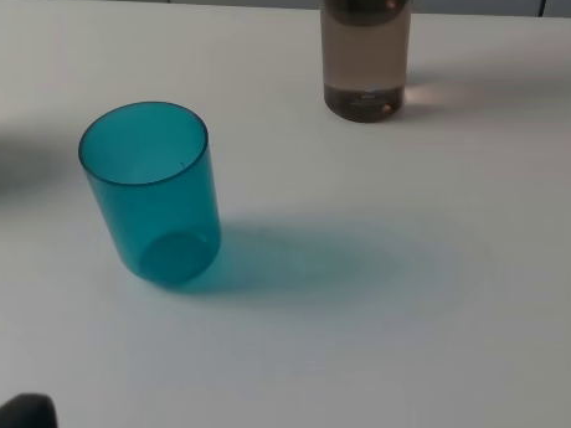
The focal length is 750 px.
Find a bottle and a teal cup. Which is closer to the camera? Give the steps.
Bottle: at (365, 25), depth ≈ 51.3 cm
Teal cup: at (153, 192), depth ≈ 39.6 cm
Depths: 39.6 < 51.3
Closer: teal cup
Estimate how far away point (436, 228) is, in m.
0.501
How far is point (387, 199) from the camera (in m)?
0.519
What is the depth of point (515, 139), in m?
0.563
